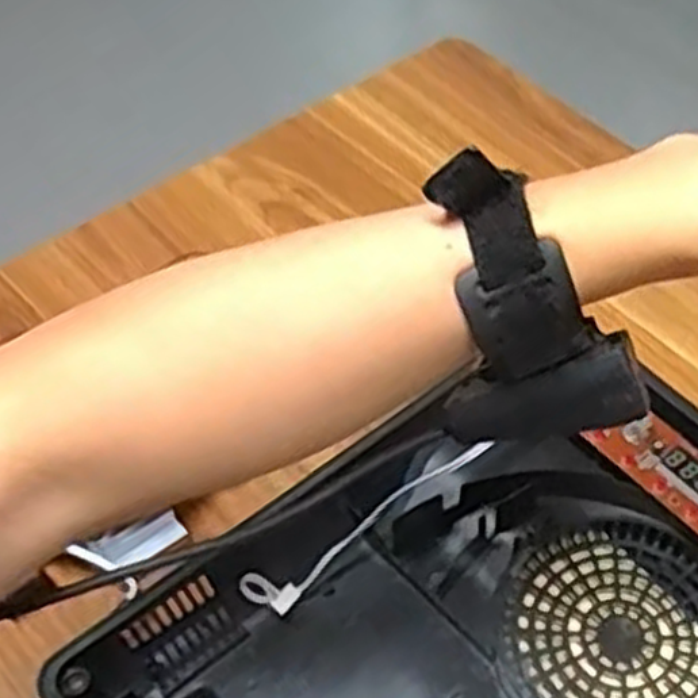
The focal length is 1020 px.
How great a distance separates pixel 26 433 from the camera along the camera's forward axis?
325 mm

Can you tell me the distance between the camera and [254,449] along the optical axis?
348 mm

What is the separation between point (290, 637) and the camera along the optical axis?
0.514 m

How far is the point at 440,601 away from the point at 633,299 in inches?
10.46

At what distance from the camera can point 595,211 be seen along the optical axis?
312mm

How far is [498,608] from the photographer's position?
0.506 metres

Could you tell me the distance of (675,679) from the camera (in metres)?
0.478

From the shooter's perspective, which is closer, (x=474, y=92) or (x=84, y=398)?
(x=84, y=398)

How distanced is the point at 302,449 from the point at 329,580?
7.62 inches

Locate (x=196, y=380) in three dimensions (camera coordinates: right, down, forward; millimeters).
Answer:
(-46, 11, 327)

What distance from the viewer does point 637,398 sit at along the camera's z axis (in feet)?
1.138

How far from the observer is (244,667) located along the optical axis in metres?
0.508

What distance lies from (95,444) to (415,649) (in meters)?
0.236

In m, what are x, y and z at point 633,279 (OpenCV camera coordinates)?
(0.091, -0.022, 0.319)

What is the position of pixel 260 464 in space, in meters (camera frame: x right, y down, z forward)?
(-0.029, 0.040, 0.355)

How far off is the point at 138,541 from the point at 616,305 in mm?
333

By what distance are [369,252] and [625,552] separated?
286 millimetres

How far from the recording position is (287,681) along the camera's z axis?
0.498 meters
